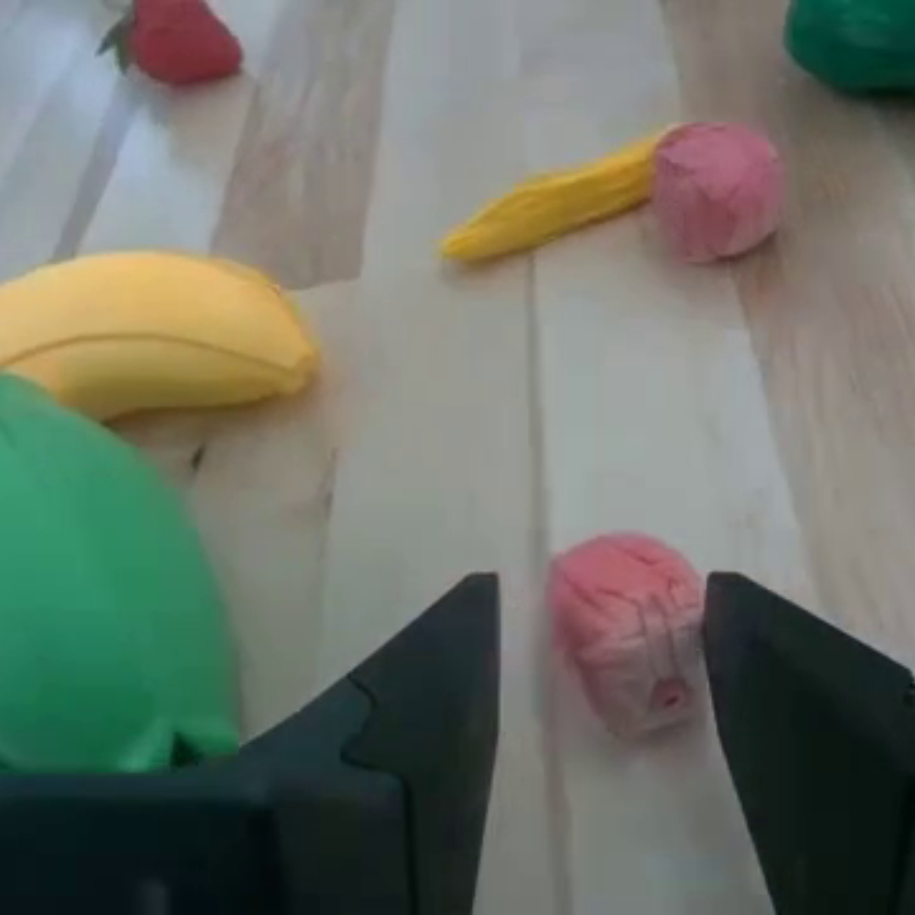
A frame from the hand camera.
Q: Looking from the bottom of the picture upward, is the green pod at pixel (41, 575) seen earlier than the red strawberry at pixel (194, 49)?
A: yes
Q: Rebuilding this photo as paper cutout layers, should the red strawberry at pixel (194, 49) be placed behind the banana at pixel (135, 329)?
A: yes
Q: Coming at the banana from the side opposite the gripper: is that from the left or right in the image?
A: left
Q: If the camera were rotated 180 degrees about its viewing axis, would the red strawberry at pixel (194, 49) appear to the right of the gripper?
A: yes
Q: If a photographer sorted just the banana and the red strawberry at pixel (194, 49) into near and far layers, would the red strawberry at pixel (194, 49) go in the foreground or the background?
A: the background
